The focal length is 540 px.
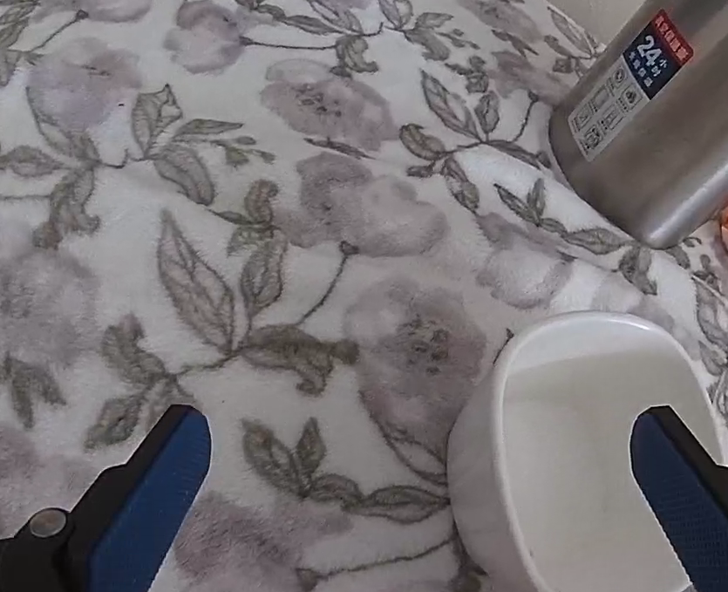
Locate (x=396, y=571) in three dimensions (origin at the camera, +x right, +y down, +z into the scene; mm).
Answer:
(10, 103, 181)

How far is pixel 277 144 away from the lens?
9.41 inches

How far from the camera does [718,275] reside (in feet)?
1.03

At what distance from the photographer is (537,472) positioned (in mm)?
213

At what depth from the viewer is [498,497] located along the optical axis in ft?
0.47

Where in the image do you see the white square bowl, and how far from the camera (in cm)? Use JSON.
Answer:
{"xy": [579, 447], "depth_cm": 22.3}

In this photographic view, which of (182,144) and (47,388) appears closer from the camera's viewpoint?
(47,388)

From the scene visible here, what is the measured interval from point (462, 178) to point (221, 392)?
16.5 cm

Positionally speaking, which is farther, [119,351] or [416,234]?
[416,234]

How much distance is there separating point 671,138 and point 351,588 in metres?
0.26

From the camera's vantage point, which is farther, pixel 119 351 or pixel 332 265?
pixel 332 265

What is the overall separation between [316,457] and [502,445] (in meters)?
0.07

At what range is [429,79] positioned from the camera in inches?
11.87

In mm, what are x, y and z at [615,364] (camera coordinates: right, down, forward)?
(101, 29, 200)

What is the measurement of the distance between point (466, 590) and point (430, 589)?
0.01m

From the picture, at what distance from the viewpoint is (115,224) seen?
8.01 inches

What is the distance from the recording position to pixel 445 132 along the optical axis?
282mm

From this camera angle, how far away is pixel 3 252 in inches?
7.18
